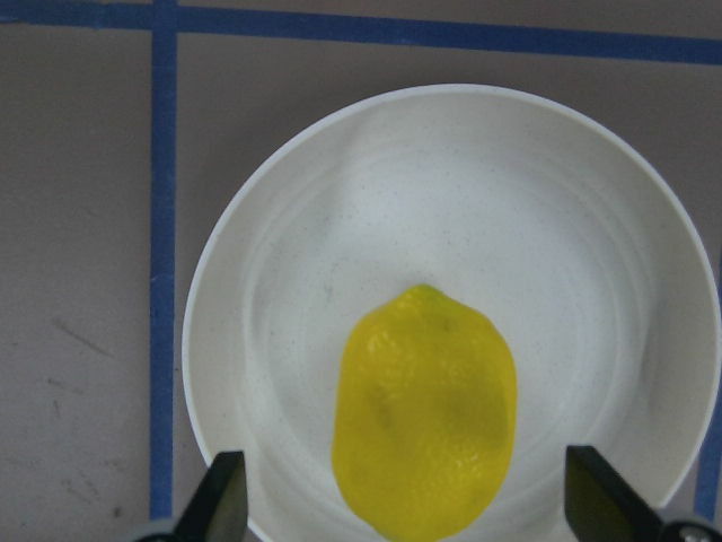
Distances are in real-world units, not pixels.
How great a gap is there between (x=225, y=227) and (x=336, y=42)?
85 mm

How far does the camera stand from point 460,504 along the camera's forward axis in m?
0.161

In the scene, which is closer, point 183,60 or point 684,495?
point 183,60

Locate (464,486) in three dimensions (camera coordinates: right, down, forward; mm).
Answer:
(30, 65, 158)

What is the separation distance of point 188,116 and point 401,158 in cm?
8.6

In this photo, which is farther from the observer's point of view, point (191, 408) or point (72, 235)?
point (72, 235)

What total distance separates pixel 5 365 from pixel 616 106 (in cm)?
27.3

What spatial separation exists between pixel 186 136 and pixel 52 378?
4.62 inches

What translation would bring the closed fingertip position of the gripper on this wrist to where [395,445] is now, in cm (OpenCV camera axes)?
(-0.2, -0.5, 0.0)

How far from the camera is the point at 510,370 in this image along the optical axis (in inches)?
8.36

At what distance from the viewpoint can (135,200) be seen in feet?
0.696

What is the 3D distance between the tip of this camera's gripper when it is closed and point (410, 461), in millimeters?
3

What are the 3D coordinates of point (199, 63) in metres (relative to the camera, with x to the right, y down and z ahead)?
(-0.064, -0.081, 0.206)

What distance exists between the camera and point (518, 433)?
0.723ft

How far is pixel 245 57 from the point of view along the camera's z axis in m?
0.205

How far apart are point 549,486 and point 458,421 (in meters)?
0.092

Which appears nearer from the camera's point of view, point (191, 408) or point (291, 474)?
point (191, 408)

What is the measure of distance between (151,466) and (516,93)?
210 mm

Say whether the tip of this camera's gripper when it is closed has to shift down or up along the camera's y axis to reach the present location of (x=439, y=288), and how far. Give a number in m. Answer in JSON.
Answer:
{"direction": "up", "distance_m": 0.051}

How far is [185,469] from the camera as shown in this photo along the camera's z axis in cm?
22.6

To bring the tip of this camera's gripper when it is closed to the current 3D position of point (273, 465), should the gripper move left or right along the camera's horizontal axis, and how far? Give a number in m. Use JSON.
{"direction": "left", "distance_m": 0.048}

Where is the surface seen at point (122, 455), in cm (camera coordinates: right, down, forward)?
(-10.4, 7.9, 22.5)

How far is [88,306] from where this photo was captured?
0.218 m

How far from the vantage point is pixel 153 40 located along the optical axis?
20.4 cm

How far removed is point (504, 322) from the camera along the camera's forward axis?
0.214 meters
